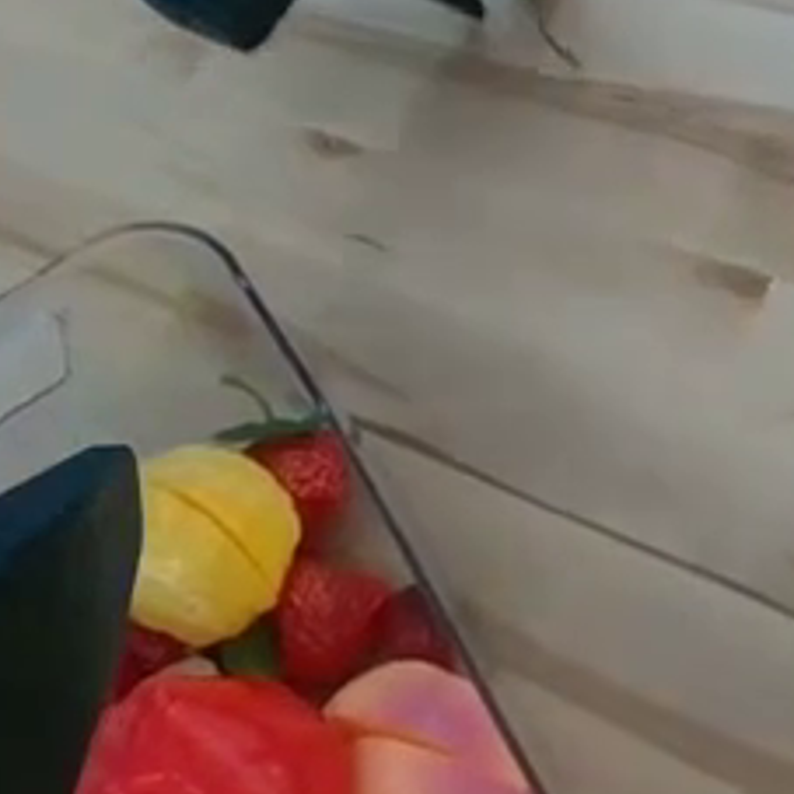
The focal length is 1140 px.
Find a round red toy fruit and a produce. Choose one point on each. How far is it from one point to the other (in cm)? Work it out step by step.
Round red toy fruit: at (218, 778), depth ~ 23.8 cm
Produce: at (218, 508), depth ~ 27.9 cm
Difference in the image plane ~ 5.0 cm
Depth difference = 27.9 - 23.8 = 4.1 cm
Distance = sqrt(difference in the image plane**2 + depth difference**2) = sqrt(5.0**2 + 4.1**2) = 6.5 cm
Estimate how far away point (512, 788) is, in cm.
25.5
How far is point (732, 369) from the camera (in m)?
0.323
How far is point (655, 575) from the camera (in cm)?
30.6
